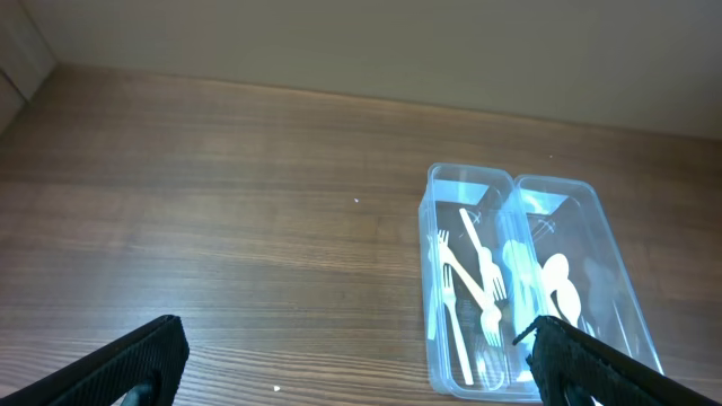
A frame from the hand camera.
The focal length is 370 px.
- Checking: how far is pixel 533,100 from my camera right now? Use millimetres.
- ~746 millimetres.
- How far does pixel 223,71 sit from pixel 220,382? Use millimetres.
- ~556 millimetres.
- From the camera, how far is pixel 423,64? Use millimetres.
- ~683 millimetres.
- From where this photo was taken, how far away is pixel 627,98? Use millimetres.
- ~730 millimetres.
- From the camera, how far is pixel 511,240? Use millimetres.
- ~554 millimetres.
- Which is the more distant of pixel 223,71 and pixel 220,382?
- Pixel 223,71.
